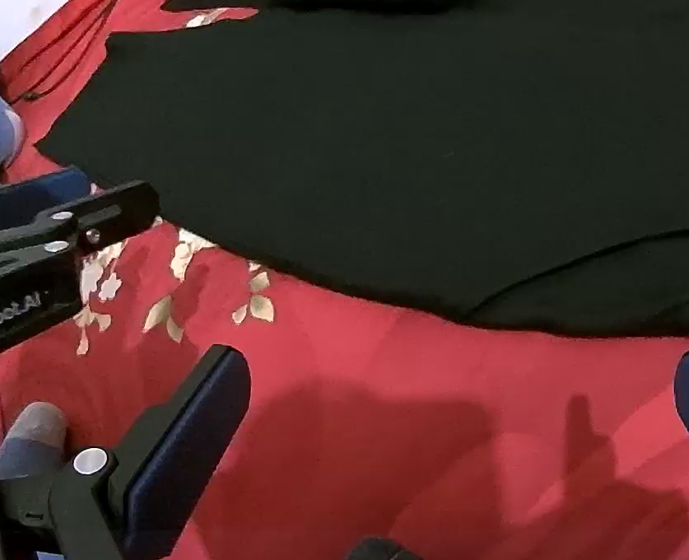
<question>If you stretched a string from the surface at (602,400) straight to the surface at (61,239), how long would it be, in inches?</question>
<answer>7 inches</answer>
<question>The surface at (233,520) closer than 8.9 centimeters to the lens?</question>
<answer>No</answer>
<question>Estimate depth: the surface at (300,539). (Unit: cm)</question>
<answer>18 centimeters</answer>
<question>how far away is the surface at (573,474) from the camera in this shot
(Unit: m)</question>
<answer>0.15 meters</answer>
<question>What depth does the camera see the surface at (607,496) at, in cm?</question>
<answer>15 centimeters</answer>
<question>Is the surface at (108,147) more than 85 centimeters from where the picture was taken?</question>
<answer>No</answer>
